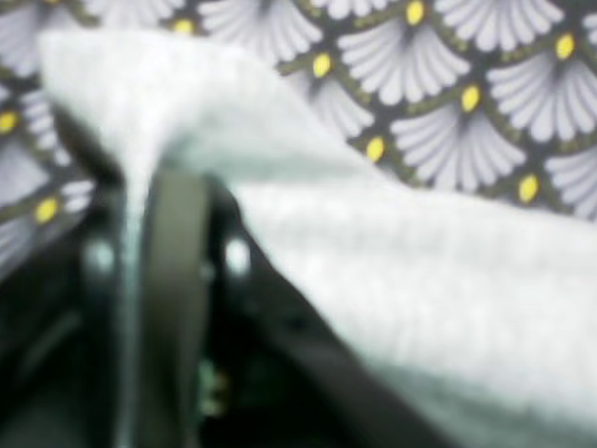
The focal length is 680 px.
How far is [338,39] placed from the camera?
0.194 meters

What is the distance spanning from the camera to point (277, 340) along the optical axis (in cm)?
8.5

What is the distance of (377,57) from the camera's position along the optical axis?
194 millimetres

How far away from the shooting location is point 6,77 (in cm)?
18.2

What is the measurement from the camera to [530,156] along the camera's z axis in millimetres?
193

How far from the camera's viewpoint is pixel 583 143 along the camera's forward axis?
0.196 metres
